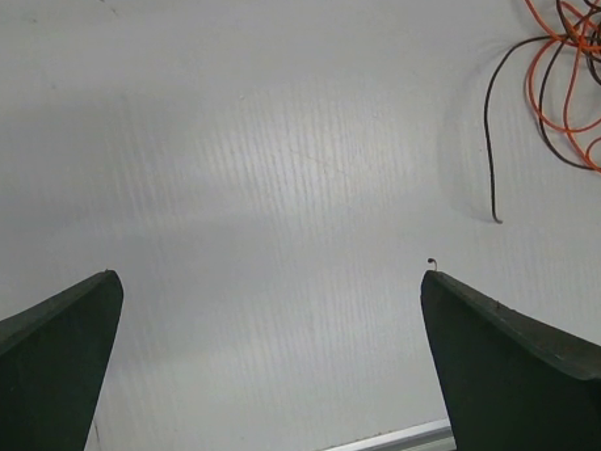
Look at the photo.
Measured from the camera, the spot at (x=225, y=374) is 29.2 centimeters away.
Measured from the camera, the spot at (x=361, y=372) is 31.2 centimeters away.
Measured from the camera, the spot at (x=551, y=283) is 33.6 centimeters away.
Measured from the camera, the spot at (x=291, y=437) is 30.7 centimeters away.
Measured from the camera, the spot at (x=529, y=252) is 32.9 centimeters away.
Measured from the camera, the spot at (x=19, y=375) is 8.9 centimeters away.
